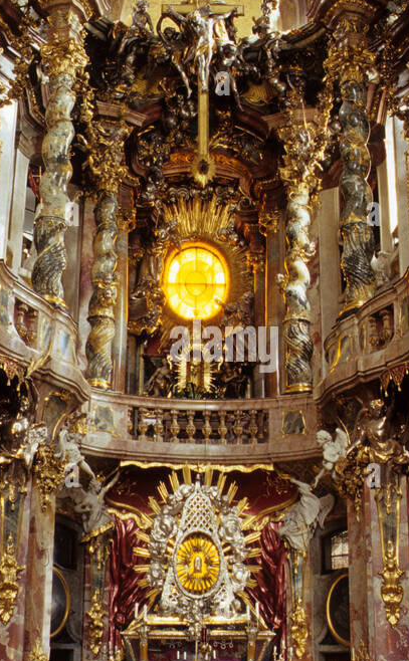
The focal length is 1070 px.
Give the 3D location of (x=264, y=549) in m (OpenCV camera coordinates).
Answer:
(1.18, 4.30, 20.72)

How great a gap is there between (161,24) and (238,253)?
5.27 metres

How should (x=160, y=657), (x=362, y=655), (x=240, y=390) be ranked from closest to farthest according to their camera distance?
1. (x=362, y=655)
2. (x=160, y=657)
3. (x=240, y=390)

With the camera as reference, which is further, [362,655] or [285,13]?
[285,13]

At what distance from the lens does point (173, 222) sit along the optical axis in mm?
24357

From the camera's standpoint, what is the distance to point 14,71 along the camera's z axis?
1929 cm

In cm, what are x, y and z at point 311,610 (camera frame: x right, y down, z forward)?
(203, 533, 2006)

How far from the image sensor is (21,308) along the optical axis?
1687 cm

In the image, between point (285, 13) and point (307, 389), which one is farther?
point (285, 13)

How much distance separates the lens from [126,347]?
23304 millimetres

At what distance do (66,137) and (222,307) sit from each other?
632 cm

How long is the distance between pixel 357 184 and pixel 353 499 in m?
5.79

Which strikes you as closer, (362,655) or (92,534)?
(362,655)

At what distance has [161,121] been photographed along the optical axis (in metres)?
24.1

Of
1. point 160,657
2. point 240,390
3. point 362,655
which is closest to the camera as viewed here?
point 362,655

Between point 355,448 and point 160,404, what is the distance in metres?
5.20

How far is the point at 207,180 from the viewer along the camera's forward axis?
23.8m

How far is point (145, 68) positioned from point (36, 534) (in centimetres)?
1129

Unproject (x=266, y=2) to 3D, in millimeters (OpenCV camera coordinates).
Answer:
(1347, -7043, 23462)

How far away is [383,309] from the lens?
16.8 metres

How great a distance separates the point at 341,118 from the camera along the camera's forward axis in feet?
65.8

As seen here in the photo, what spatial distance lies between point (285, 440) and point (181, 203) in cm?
674

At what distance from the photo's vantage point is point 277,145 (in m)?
24.3
